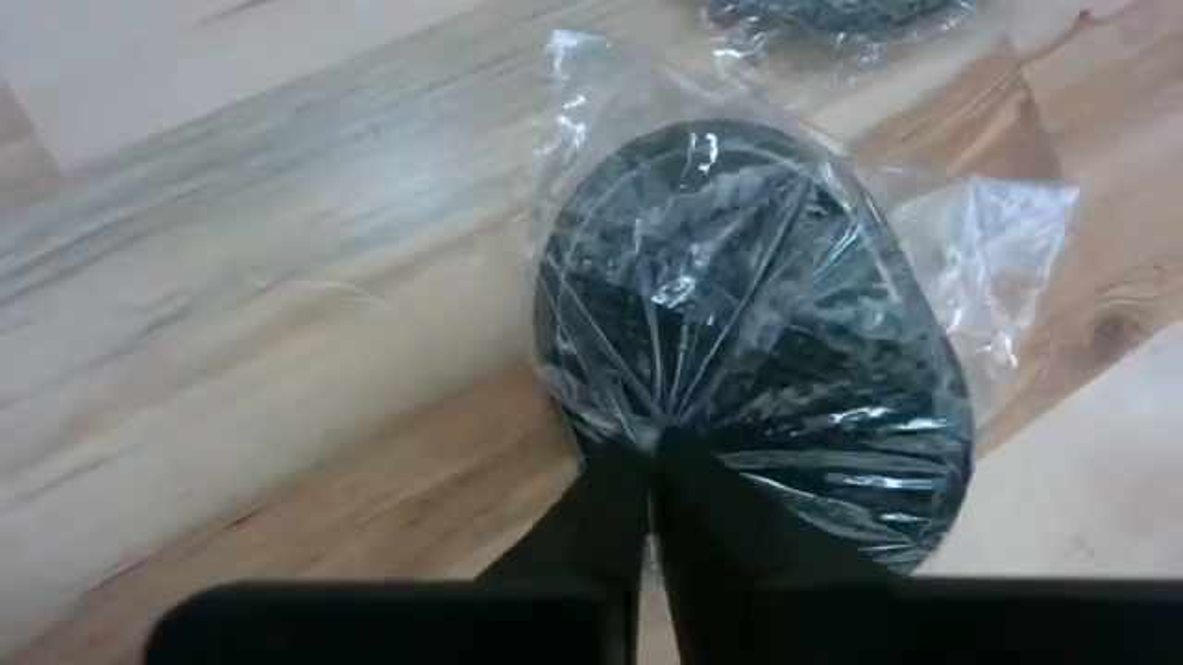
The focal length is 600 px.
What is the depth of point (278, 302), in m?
0.10
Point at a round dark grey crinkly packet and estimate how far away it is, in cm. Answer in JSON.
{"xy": [736, 329], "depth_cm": 11.2}
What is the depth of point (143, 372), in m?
0.10
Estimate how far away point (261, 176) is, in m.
0.10
